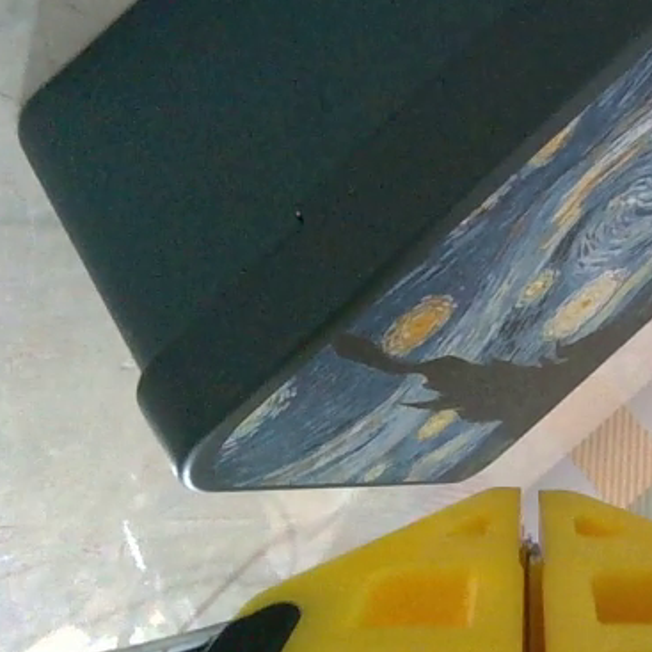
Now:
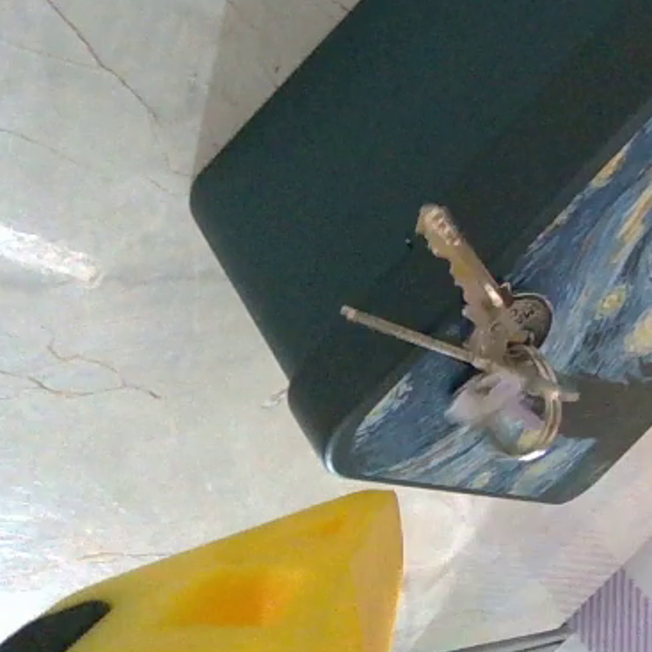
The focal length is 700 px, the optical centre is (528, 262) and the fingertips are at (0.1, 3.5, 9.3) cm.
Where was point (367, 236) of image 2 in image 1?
[244, 205]
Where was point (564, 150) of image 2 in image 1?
[494, 126]
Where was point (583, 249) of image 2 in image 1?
[512, 235]
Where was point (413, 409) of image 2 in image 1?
[296, 414]
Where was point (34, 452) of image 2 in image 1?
out of view
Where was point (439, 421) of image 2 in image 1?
[328, 423]
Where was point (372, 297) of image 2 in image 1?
[246, 285]
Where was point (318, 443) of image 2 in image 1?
[174, 457]
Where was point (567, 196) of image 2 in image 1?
[495, 181]
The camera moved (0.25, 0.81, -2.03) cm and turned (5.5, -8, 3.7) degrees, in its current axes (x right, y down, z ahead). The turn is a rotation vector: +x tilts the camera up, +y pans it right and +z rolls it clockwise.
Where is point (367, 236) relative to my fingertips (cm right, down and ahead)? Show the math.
Same point in image 1: (244, 205)
Lens distortion: small
Corrected for the turn = (244, 205) rotated by (-5.5, 8, -3.7) degrees = (352, 288)
Parallax in y = 288 - 236 = 52 px
Pixels from centre = 288 - 262 = 26 px
Depth = (focal length * move down - pixels from centre * move ahead) / parallax = (700 * 0.81 - 26 * (-2.03)) / 52 = (567 - (-52.78)) / 52 = 619.78 / 52 = 11.9 cm
Right of the camera = (x - centre x) * depth / focal length = (367 - 528) * 11.9 / 700 = -2.7 cm
Down from the camera = (y - centre y) * depth / focal length = (236 - 262) * 11.9 / 700 = -0.4 cm
Offset = (right, down, depth) - fingertips = (-2.7, -0.4, 11.9) - (0.1, 3.5, 9.3) = (-2.8, -3.9, 2.6) cm
Between the fingers? no
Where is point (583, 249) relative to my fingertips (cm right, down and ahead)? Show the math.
Same point in image 1: (512, 235)
Lens distortion: small
Corrected for the turn = (512, 235) rotated by (-5.5, 8, -3.7) degrees = (611, 300)
Parallax in y = 300 - 249 = 51 px
Pixels from centre = 300 - 262 = 38 px
Depth = (focal length * move down - pixels from centre * move ahead) / parallax = (700 * 0.81 - 38 * (-2.03)) / 51 = (567 - (-77.14)) / 51 = 644.14 / 51 = 12.6 cm
Right of the camera = (x - centre x) * depth / focal length = (583 - 528) * 12.6 / 700 = 1.0 cm
Down from the camera = (y - centre y) * depth / focal length = (249 - 262) * 12.6 / 700 = -0.2 cm
Offset = (right, down, depth) - fingertips = (1.0, -0.2, 12.6) - (0.1, 3.5, 9.3) = (0.9, -3.7, 3.3) cm
Between the fingers? no
